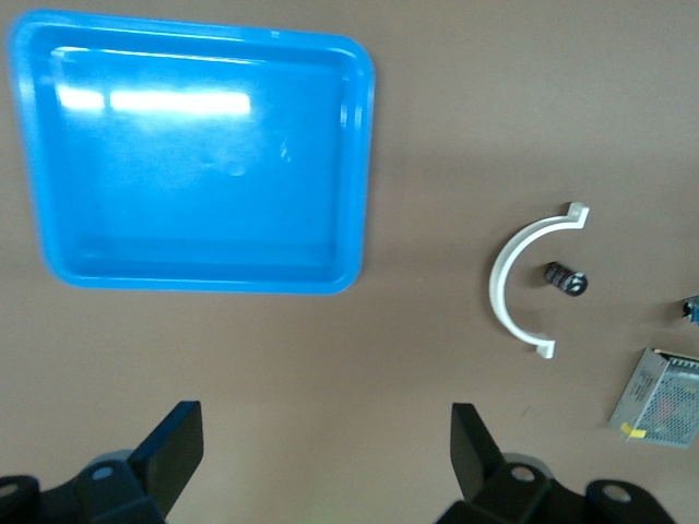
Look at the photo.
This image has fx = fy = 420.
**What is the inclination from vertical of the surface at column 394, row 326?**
90 degrees

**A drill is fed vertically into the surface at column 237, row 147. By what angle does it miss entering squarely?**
0 degrees

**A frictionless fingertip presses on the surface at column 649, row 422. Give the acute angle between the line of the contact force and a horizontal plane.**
89 degrees

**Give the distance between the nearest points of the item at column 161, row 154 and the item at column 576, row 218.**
16.1 cm

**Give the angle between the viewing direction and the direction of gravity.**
18 degrees

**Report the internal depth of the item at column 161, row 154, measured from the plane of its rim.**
2.5 cm

